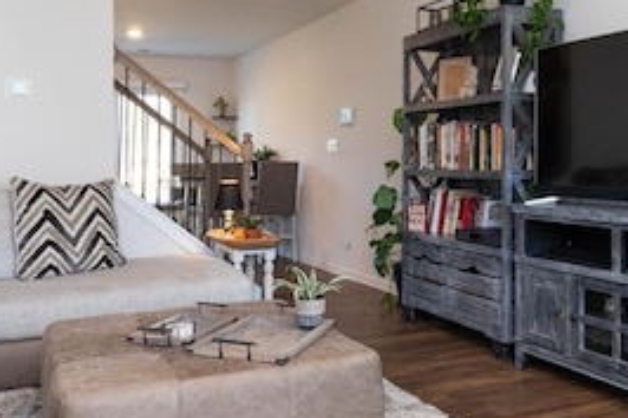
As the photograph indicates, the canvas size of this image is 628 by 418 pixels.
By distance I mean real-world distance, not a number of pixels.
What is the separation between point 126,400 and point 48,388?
31 centimetres

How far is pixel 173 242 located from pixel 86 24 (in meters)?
1.35

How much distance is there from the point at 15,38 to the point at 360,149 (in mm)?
2678

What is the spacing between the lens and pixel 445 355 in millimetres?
3612

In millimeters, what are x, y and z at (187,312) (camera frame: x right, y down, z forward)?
(-463, 380, 2655)

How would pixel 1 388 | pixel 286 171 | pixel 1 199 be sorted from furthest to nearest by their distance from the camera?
pixel 286 171, pixel 1 199, pixel 1 388

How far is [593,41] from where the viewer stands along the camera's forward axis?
10.3ft

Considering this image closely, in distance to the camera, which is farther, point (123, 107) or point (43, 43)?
point (123, 107)

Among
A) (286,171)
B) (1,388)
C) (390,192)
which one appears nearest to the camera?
(1,388)

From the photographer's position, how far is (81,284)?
125 inches

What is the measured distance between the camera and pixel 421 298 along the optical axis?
13.8 ft

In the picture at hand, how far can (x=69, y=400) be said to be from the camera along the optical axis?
1.85m

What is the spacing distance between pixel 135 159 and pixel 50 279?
97.5 inches

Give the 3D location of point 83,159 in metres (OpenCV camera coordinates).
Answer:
(-1.34, -0.29, 4.21)

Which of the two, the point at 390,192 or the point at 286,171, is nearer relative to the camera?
the point at 390,192

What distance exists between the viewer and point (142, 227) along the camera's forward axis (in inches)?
162

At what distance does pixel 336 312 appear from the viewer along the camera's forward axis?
15.2 ft

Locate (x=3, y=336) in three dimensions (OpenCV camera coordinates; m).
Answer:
(-1.22, 0.50, 2.86)

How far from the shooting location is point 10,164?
4036 millimetres

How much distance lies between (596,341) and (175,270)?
189cm

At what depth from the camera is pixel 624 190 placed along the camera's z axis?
3022mm

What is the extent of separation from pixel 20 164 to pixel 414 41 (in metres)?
2.38

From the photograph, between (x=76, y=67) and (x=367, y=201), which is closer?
(x=76, y=67)
